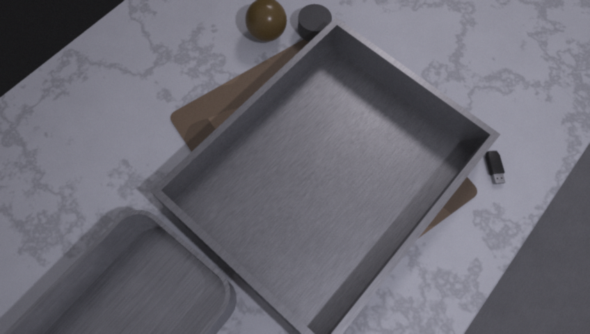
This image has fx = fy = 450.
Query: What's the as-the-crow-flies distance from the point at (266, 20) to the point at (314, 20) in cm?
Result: around 6.9 centimetres
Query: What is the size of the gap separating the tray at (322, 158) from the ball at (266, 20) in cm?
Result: around 5.1 centimetres
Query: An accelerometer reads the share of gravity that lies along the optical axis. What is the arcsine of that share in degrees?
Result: around 68 deg
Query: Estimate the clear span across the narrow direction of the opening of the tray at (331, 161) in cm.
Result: around 22.3 centimetres
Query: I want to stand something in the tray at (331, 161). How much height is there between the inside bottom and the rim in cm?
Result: around 4.6 centimetres
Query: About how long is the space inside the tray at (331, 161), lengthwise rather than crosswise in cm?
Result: around 28.9 centimetres
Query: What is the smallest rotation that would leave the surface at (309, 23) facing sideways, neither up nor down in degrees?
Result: around 90 deg
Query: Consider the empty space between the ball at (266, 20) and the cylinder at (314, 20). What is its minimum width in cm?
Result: around 1.5 centimetres
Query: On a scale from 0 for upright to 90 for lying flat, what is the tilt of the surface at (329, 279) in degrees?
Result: around 90 deg
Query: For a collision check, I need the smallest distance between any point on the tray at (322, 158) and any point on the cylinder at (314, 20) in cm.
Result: around 1.2 centimetres
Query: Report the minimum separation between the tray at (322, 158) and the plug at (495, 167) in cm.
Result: around 0.5 centimetres
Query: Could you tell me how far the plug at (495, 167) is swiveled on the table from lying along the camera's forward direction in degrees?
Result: around 9 deg
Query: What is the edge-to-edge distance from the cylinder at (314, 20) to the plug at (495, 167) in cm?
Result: around 25.5 centimetres
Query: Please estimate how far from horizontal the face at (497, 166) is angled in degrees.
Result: around 1 deg
